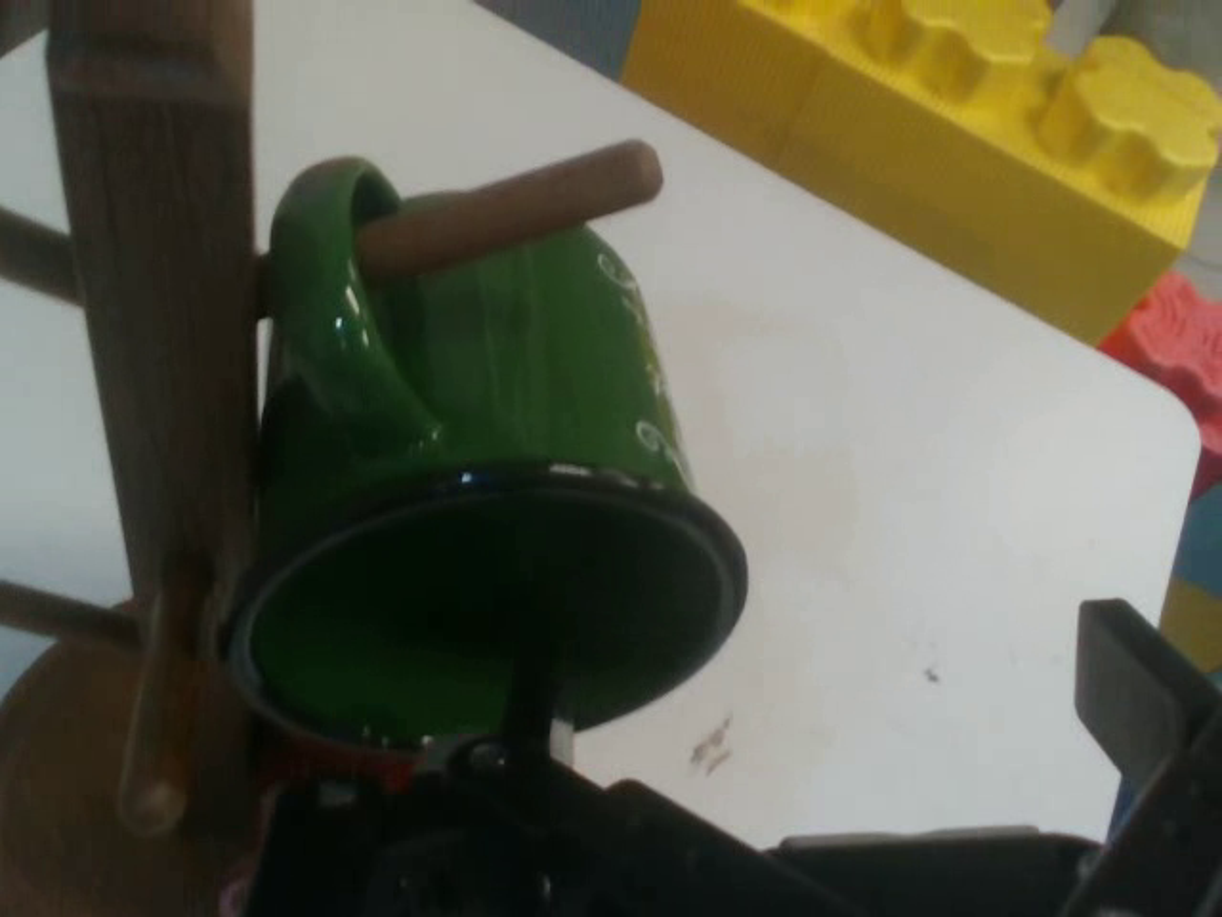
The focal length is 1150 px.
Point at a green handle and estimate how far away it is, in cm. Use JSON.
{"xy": [325, 310], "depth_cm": 15.8}
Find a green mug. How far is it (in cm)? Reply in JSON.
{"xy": [478, 501], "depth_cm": 16.9}
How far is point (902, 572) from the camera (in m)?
0.508
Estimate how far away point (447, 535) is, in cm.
22.8
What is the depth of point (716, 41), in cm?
91.8
